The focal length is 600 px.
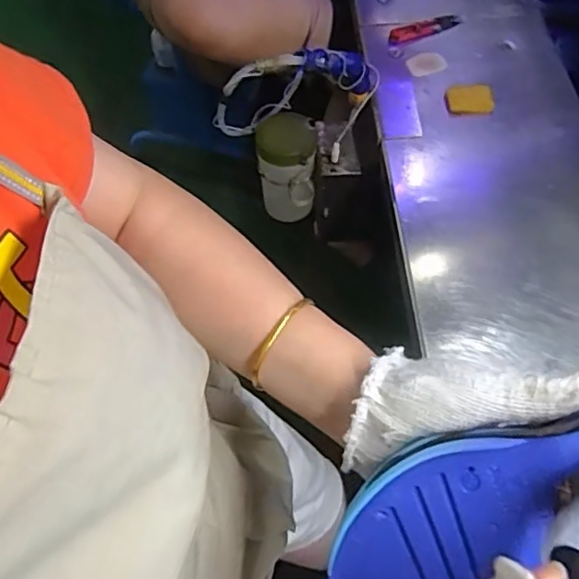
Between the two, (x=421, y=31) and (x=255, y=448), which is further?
(x=421, y=31)

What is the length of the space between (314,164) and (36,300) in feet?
1.834

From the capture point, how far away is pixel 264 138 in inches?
28.20

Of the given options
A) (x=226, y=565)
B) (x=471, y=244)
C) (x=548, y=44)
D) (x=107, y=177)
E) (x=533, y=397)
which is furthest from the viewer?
(x=548, y=44)

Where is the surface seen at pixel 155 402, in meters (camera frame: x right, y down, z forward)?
(-0.052, 0.043, 0.241)

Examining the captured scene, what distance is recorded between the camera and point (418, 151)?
672 mm

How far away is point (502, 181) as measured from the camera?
648 mm

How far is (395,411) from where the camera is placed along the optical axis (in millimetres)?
317

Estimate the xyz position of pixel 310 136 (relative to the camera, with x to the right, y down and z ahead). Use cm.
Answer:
(2.5, -18.9, 71.6)

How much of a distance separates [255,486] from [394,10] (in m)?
0.627

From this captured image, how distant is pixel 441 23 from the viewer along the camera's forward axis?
75.4 cm

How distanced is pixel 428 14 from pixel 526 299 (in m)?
0.420

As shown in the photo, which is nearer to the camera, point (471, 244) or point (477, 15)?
point (471, 244)

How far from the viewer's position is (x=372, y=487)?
31.6 centimetres

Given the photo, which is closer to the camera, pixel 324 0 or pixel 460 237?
pixel 460 237

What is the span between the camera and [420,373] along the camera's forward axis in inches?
12.46

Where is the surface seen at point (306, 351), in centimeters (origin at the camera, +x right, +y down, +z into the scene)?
(1.0, 3.4, 35.2)

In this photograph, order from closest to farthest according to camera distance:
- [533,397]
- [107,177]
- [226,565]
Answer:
[533,397]
[107,177]
[226,565]

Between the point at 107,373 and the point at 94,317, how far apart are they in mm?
23

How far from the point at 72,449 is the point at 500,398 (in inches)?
7.91

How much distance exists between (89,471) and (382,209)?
2.249ft

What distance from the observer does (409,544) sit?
1.029ft

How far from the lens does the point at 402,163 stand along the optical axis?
0.664m
